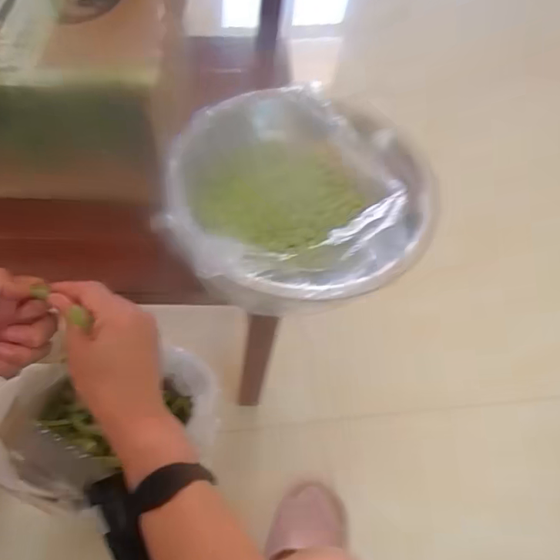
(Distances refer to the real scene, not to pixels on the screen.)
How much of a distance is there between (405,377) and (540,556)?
0.33 metres

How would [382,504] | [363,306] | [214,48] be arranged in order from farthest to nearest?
[363,306]
[382,504]
[214,48]

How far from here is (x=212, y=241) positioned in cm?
41.8

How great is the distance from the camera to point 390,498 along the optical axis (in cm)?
78.3

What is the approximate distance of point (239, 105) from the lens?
21.05 inches

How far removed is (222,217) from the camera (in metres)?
0.48

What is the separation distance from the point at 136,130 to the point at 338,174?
0.637ft

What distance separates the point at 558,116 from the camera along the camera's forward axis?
1363 mm

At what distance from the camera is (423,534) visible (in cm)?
76.4

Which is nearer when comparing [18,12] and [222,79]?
[18,12]

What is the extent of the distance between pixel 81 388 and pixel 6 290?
92 millimetres

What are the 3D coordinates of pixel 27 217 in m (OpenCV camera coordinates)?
(-0.257, -0.064, 0.488)

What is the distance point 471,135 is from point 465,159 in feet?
0.24

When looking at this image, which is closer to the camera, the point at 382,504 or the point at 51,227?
the point at 51,227

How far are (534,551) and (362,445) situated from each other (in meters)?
0.27

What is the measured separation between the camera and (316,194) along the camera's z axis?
486mm

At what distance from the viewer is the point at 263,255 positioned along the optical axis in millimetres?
400

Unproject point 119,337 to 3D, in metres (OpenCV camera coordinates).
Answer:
(-0.115, 0.040, 0.343)

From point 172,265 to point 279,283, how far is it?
12.0 cm

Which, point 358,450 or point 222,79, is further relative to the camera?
point 358,450

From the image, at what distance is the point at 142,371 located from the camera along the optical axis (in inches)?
13.21

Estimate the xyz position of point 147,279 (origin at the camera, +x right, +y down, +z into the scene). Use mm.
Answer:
(-135, -1, 495)

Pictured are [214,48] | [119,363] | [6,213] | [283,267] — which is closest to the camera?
[119,363]
